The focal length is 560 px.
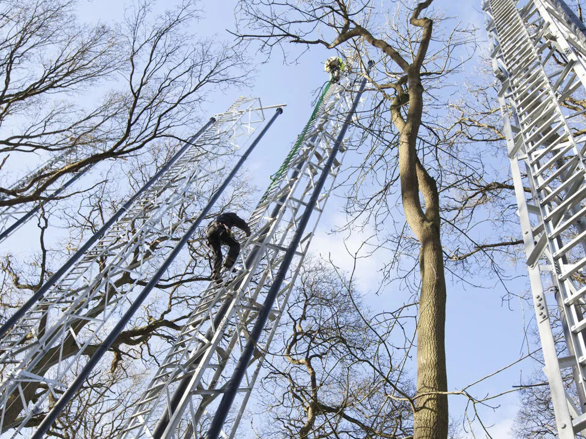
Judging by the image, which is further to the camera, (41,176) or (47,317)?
(41,176)

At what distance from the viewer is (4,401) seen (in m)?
8.38

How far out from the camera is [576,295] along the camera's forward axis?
4.07m

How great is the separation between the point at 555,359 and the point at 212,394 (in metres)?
3.86

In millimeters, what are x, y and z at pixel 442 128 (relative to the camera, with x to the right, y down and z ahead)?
(2787, -1707, 10386)

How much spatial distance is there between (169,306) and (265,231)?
340 inches

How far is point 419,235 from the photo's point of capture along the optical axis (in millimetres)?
7287

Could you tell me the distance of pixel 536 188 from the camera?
533 centimetres

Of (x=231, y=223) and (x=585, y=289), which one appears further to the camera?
(x=231, y=223)

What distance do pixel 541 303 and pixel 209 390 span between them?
385 cm

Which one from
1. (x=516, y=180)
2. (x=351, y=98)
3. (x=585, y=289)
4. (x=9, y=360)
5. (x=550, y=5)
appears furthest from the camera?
(x=351, y=98)

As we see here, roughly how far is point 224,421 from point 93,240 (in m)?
5.61

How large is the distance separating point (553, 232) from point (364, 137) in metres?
4.88

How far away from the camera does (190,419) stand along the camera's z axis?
614 cm

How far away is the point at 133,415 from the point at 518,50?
23.4 feet

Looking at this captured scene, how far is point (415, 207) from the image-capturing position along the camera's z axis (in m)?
7.66

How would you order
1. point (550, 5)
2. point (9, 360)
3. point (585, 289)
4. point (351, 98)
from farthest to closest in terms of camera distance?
1. point (351, 98)
2. point (9, 360)
3. point (550, 5)
4. point (585, 289)

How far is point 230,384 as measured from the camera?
224 inches

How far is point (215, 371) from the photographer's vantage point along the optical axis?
6809mm

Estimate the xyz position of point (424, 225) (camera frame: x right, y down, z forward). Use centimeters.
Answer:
(174, 8, 733)

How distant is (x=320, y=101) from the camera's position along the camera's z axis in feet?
37.1

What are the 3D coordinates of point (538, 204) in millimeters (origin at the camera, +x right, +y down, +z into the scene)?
(2299, -143, 5146)

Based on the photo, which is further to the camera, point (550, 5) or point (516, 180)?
point (550, 5)
